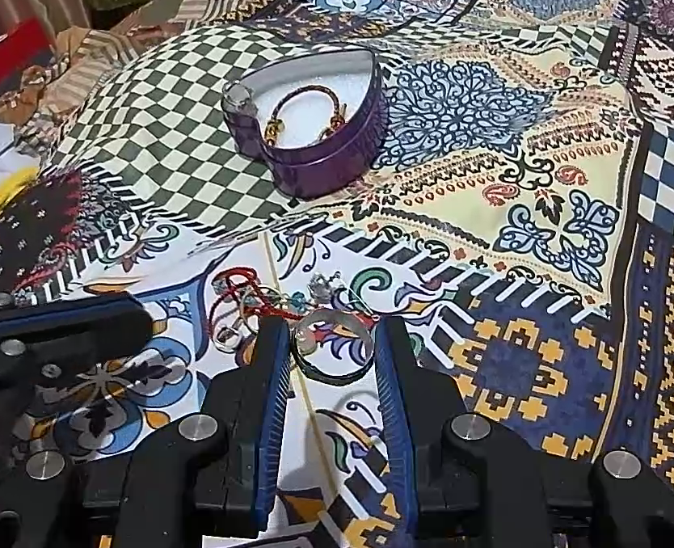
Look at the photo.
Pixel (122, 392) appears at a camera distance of 16.6 cm.
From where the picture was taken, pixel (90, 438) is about 15.0 cm away.
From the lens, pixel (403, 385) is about 9.5 cm away.
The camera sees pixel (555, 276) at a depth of 18.6 cm.
